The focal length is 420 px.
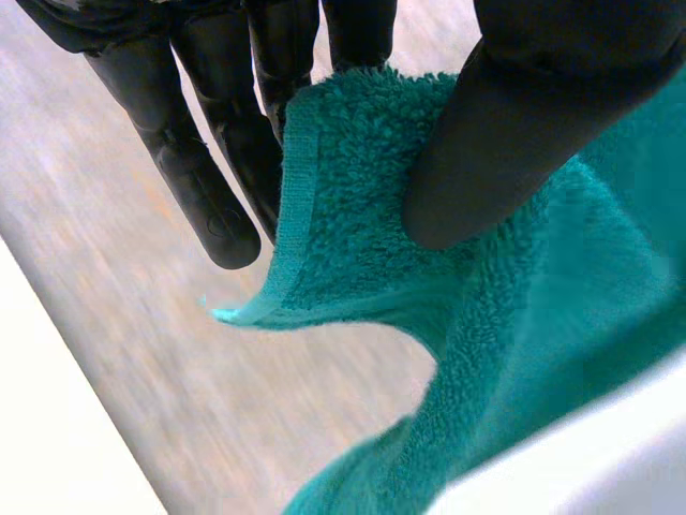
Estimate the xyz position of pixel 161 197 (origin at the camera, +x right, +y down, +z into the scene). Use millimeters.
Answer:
(-279, -96, 640)

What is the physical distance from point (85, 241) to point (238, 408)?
1.117 ft

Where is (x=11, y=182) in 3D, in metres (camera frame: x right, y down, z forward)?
(-0.510, -0.120, 0.638)

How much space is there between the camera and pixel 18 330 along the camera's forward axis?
582 millimetres

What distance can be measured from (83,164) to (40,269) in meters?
0.171

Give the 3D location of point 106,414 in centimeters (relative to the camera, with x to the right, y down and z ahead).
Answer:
(-34.2, 22.2, 60.2)

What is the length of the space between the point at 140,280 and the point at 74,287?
0.100 m

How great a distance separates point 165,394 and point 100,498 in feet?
0.476

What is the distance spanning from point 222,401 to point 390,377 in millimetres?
246

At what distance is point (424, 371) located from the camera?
61.5cm

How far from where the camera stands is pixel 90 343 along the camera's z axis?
614 mm

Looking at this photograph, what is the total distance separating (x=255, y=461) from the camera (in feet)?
1.960

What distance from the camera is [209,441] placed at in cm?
60.0

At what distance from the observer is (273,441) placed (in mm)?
601

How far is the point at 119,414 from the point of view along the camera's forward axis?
60.3 centimetres

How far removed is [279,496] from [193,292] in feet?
1.041

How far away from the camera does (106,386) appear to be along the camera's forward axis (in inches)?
23.92

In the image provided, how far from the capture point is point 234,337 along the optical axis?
617 millimetres
